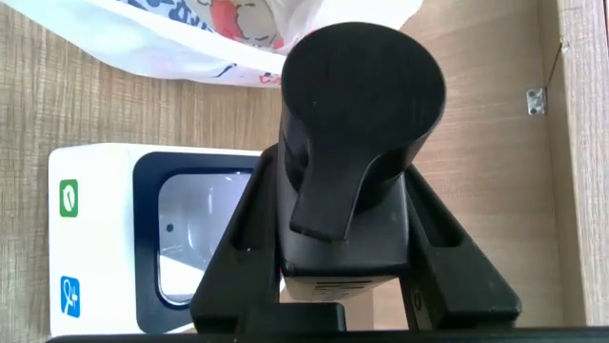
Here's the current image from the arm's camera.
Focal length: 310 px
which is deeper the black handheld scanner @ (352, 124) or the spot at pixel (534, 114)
the spot at pixel (534, 114)
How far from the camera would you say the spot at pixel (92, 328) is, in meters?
0.130 meters
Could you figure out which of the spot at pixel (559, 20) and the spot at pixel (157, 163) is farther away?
the spot at pixel (559, 20)
